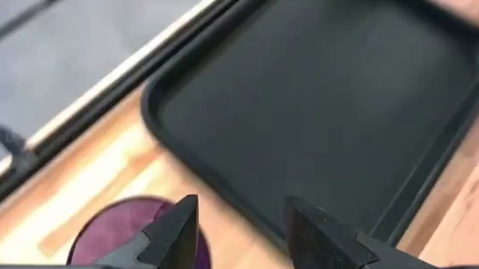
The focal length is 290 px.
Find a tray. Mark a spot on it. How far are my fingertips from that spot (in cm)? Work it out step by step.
Where the fingertips would meet: at (244, 208), depth ≈ 11.0 cm
Tray: at (315, 102), depth ≈ 39.4 cm
Forward = object depth - fingertip depth = 39.4 - 11.0 = 28.4 cm
Right of the fingertips ≈ 12.4 cm
Down from the fingertips ≈ -9.8 cm
Total distance = √(forward² + right² + down²) = √(28.4² + 12.4² + (-9.8)²) = 32.5 cm
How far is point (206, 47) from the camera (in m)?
0.41
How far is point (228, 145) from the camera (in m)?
0.37
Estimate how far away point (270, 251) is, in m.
0.33
